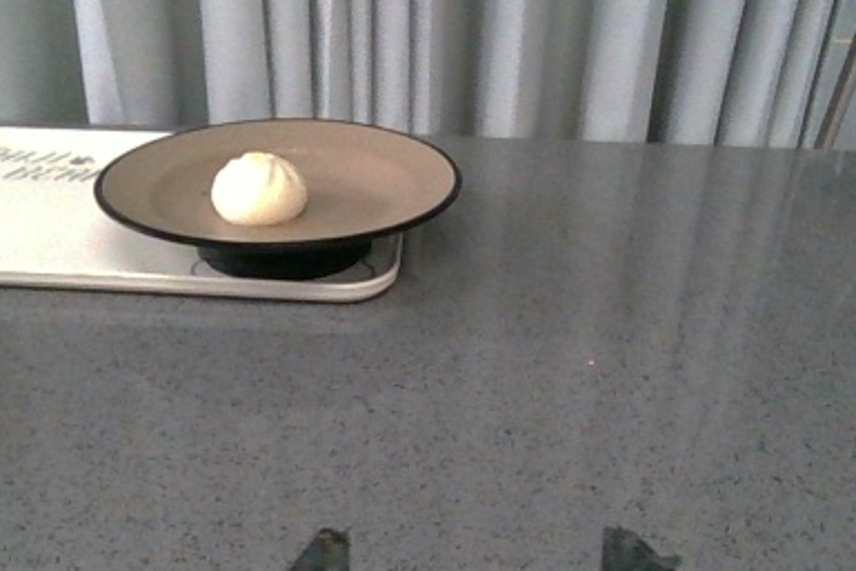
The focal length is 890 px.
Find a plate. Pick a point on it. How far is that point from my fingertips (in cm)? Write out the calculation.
Where the fingertips would meet: at (454, 554), depth ~ 10.0 cm
Plate: at (376, 183), depth ~ 59.6 cm
Forward = object depth - fingertip depth = 59.6 - 10.0 = 49.6 cm
Right of the fingertips ~ -1.4 cm
Down from the fingertips ~ -13.8 cm
Distance = sqrt(forward**2 + right**2 + down**2) = sqrt(49.6**2 + (-1.4)**2 + (-13.8)**2) = 51.5 cm
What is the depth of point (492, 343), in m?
0.480
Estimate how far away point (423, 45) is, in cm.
76.7
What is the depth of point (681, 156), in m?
0.769
